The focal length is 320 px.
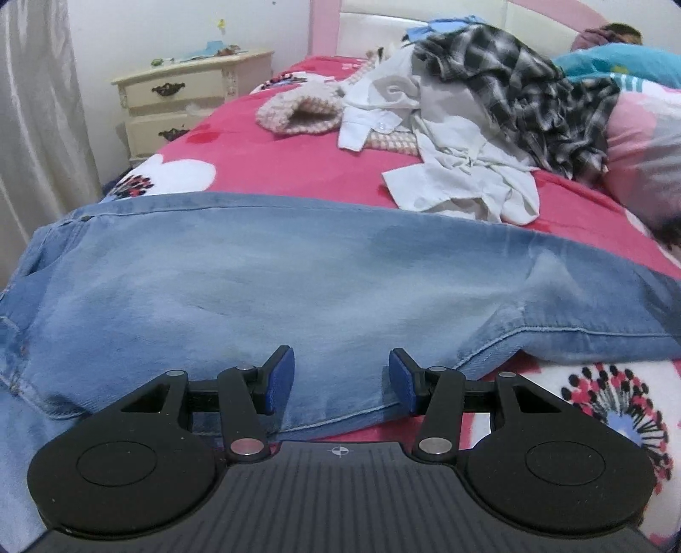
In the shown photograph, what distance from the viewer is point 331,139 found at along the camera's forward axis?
0.405 meters

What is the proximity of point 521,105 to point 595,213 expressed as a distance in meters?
0.194

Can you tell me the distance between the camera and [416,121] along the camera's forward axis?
16.62 inches

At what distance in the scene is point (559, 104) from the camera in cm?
39.6

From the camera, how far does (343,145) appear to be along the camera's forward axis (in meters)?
0.383

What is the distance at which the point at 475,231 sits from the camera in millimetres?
255

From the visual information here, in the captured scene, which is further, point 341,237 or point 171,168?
point 171,168

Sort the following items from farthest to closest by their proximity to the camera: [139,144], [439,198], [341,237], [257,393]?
[139,144] > [439,198] > [341,237] > [257,393]

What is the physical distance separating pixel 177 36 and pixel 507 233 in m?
1.514

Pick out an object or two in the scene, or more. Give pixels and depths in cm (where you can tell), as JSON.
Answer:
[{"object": "pink pillow", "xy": [647, 157]}, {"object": "white shirt", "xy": [463, 182], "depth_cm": 30.0}, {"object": "cream nightstand", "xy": [187, 101], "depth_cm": 91.7}, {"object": "black-and-white plaid shirt", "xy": [519, 93], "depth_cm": 36.7}]

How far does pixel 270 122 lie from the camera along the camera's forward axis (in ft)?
1.342

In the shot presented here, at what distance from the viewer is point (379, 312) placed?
0.626 feet

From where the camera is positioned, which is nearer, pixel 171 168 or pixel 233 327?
pixel 233 327

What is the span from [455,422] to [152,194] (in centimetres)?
33.9

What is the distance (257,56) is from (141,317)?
1182 mm

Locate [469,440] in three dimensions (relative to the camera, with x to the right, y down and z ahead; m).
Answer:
(0.069, 0.087, 0.147)

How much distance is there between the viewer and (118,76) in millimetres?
861

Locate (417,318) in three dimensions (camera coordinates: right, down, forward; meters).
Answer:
(0.046, 0.023, 0.189)
